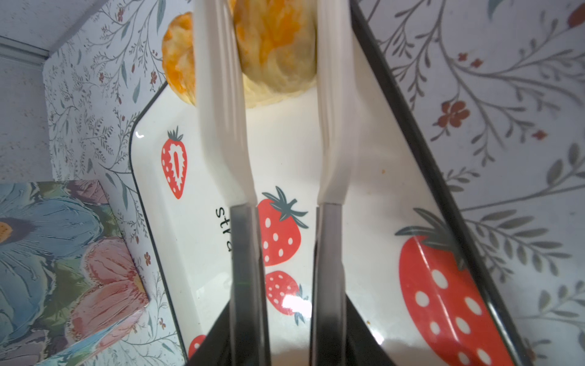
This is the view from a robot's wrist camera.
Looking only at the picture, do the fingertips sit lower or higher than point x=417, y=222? lower
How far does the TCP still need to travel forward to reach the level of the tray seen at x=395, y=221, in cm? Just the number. 3.1
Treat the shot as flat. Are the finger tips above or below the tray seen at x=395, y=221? below
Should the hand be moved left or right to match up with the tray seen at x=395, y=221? right
